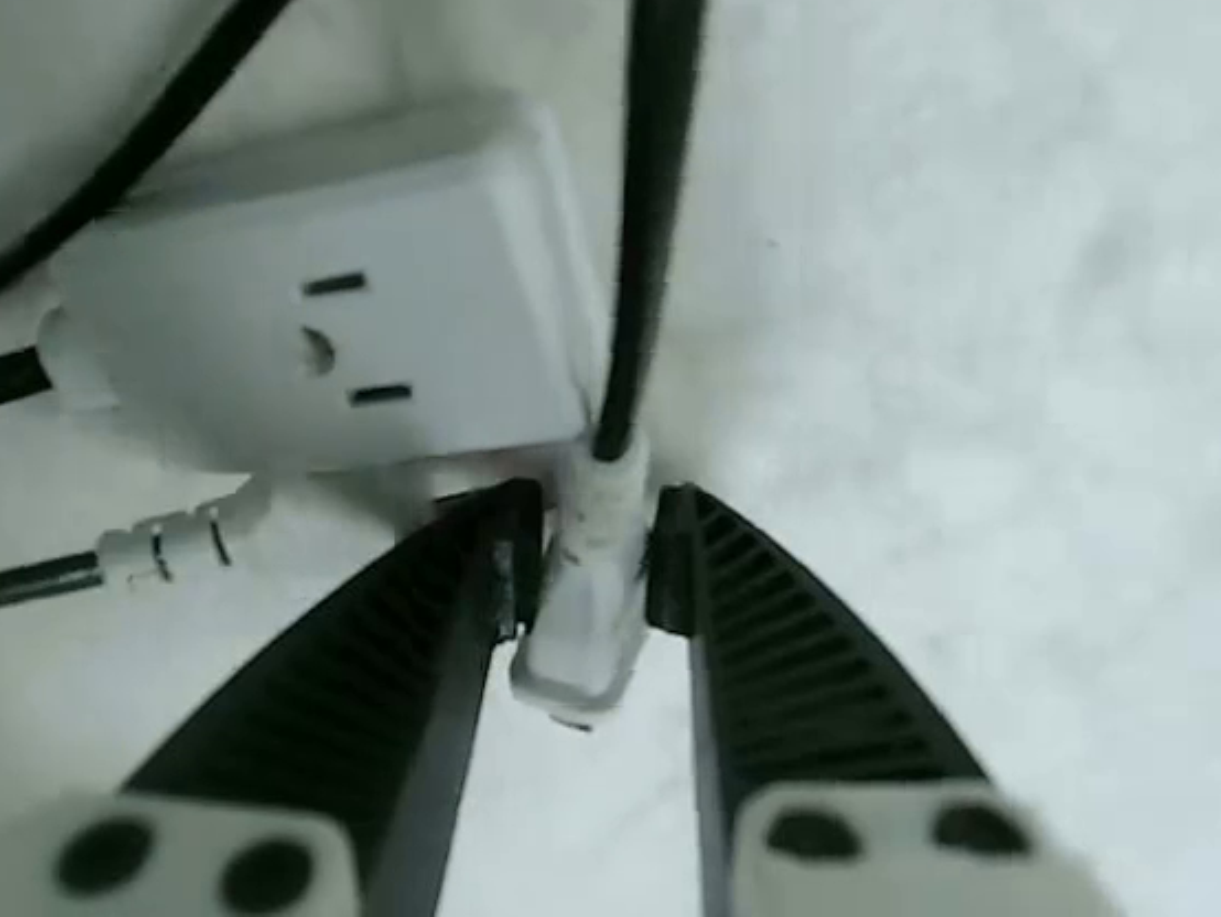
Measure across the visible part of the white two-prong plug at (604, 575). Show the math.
Real span ≈ 1.2 cm
Endpoints: (548, 562), (645, 585)
Apparent span = √((645 − 548)² + (585 − 562)²) = 100 px
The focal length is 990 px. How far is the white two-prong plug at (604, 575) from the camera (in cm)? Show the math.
Depth = focal length × real span ÷ apparent span = 990 × 1.2 ÷ 100 = 11.9 cm
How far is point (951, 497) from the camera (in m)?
0.12
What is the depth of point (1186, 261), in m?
0.10
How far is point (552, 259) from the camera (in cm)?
9.1
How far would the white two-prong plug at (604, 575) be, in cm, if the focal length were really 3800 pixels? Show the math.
Depth = focal length × real span ÷ apparent span = 3800 × 1.2 ÷ 100 = 45.6 cm
